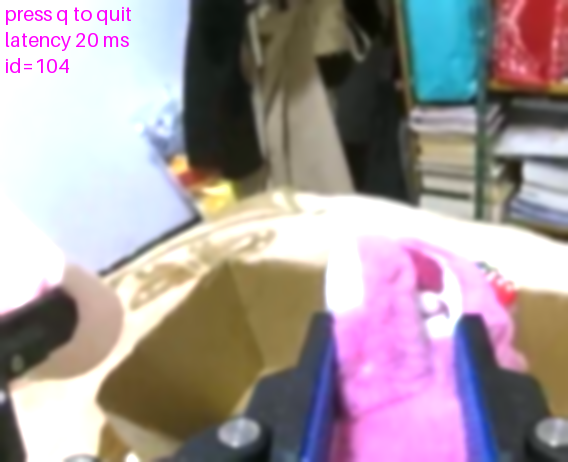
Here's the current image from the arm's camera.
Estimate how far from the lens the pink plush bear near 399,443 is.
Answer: That's 9.7 cm.
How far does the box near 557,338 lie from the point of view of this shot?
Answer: 27.7 cm or so.
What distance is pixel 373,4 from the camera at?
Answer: Looks like 126.8 cm.
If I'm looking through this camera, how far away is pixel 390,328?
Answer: Roughly 10.9 cm.
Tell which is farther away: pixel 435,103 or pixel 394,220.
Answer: That would be pixel 435,103.
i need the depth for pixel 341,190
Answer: I'd say 130.8 cm.
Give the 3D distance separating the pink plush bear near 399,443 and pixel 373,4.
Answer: Looks like 133.5 cm.
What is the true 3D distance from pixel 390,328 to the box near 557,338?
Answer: My estimate is 21.8 cm.
